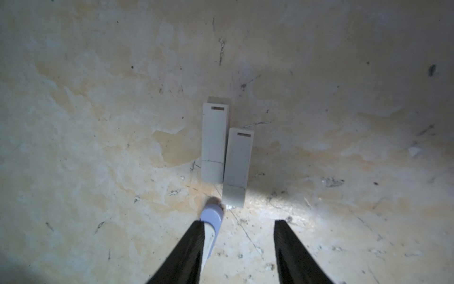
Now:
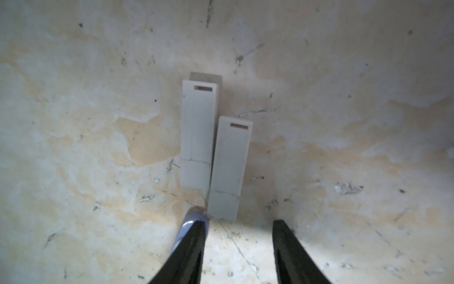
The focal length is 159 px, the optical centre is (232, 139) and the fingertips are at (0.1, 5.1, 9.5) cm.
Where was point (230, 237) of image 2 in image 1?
[239, 223]
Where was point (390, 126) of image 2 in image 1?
[360, 132]
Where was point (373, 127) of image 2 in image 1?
[347, 133]
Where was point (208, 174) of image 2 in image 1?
[221, 172]
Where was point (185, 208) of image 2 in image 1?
[204, 200]
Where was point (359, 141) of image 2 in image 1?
[337, 144]
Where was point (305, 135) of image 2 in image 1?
[294, 140]
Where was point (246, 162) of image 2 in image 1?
[250, 162]
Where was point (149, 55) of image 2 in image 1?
[179, 86]
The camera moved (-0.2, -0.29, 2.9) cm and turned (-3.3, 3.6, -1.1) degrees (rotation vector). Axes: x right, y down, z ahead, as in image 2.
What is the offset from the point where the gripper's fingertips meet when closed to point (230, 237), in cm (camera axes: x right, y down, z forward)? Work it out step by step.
Same point in image 1: (239, 223)
Lens distortion: small
Without the rotation = (239, 223) rotated by (3.3, -3.6, 1.1) degrees = (227, 212)
Shift in y = 212 − 237 = -25 px
Pixels from centre = 212 − 139 = 73 px
Depth = (focal length × move down − pixels from centre × move ahead) / shift = (159 × (-0.29) − 73 × 2.9) / (-25) = (-46.11 − 211.7) / (-25) = -257.81 / (-25) = 10.3 cm
Right of the camera ≈ -0.1 cm
Down from the camera ≈ 5.9 cm
Offset = (right, down, depth) − fingertips = (-0.1, 5.9, 10.3) − (0.1, 5.1, 9.5) = (-0.2, 0.8, 0.8) cm
Is that point where the fingertips would close? maybe
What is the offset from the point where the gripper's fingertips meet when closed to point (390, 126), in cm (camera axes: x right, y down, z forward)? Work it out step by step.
Same point in image 1: (360, 132)
Lens distortion: small
Without the rotation = (360, 132) rotated by (3.3, -3.6, 1.1) degrees = (345, 126)
Shift in x = 345 − 390 = -45 px
Pixels from centre = 345 − 232 = 113 px
Depth = (focal length × move right − pixels from centre × move ahead) / shift = (159 × (-0.2) − 113 × 2.9) / (-45) = (-31.8 − 327.7) / (-45) = -359.5 / (-45) = 8.0 cm
Right of the camera = (x − centre x) × depth / focal length = (390 − 232) × 8.0 / 159 = 7.9 cm
Down from the camera = (y − centre y) × depth / focal length = (126 − 139) × 8.0 / 159 = -0.7 cm
Offset = (right, down, depth) − fingertips = (7.9, -0.7, 8.0) − (0.1, 5.1, 9.5) = (7.8, -5.8, -1.5) cm
Is that point where the fingertips would close? no
